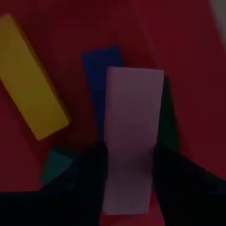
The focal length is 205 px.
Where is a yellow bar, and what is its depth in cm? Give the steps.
Position in the image: (21, 75)
Endpoints: (5, 87), (42, 66)
Apparent size = √((42 − 5)² + (87 − 66)²) = 43 px
Real size ≈ 2.6 cm
Depth = focal length × real size ÷ apparent size = 205 × 2.6 ÷ 43 = 12.4 cm
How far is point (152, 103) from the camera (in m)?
0.094
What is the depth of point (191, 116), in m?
0.151
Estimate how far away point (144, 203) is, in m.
0.105
